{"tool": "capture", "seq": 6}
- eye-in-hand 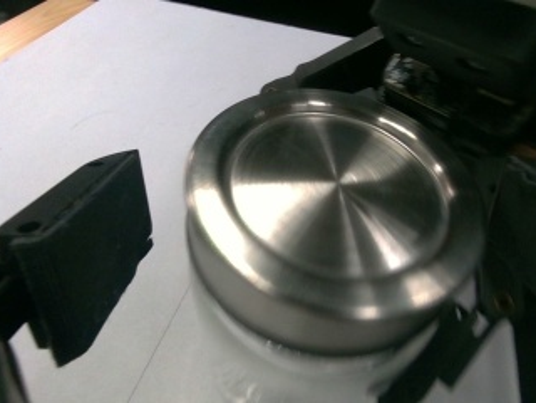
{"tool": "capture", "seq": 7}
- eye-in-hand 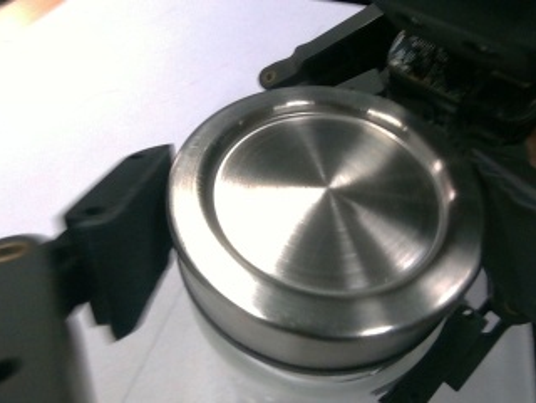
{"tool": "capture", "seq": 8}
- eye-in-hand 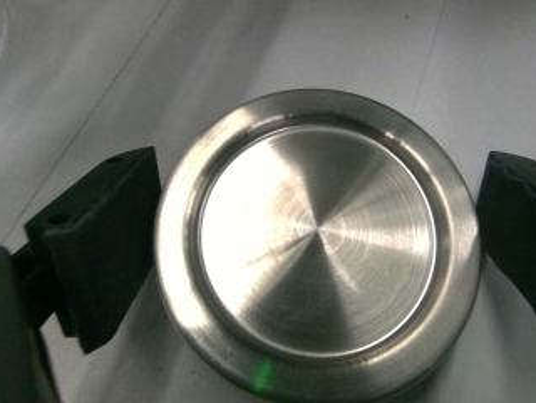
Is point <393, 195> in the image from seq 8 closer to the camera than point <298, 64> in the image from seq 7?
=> yes
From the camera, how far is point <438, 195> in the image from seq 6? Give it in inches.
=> 2.9 in
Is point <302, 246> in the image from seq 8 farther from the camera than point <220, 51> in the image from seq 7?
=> no
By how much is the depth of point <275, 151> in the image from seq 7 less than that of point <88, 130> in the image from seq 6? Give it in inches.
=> 9.5 in
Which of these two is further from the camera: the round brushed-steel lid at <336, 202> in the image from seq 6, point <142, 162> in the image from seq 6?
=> point <142, 162> in the image from seq 6
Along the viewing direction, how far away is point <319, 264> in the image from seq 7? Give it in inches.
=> 2.9 in
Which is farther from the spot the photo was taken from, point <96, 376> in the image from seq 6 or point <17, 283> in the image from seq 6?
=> point <96, 376> in the image from seq 6
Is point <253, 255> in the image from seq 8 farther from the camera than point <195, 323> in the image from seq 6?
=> no
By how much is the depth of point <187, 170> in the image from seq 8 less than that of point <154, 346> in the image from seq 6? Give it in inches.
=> 5.0 in
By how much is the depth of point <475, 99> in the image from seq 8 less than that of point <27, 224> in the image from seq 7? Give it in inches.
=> 5.8 in
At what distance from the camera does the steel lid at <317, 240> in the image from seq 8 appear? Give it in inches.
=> 3.1 in
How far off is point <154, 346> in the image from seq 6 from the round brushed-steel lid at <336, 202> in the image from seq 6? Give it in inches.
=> 7.1 in
